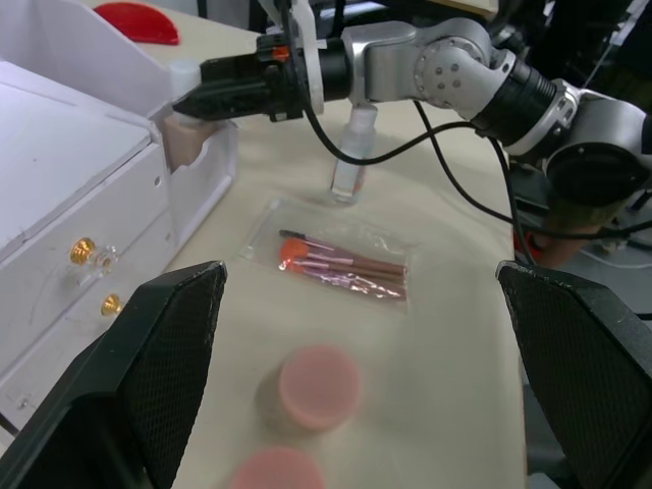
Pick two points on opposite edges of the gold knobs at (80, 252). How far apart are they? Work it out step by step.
Physical span ≈ 1.3 cm
Edge pixels: (74, 262), (89, 240)
Span in the image = √((89 - 74)² + (262 - 240)²) = 27 px
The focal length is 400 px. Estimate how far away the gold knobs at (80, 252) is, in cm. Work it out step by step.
Depth = focal length · physical span / span in the image = 400 · 1.3 / 27 = 19.3 cm
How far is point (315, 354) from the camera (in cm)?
28.7
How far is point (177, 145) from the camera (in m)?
0.323
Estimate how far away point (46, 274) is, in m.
0.185
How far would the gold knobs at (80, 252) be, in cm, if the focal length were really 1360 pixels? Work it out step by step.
Depth = focal length · physical span / span in the image = 1360 · 1.3 / 27 = 65.5 cm
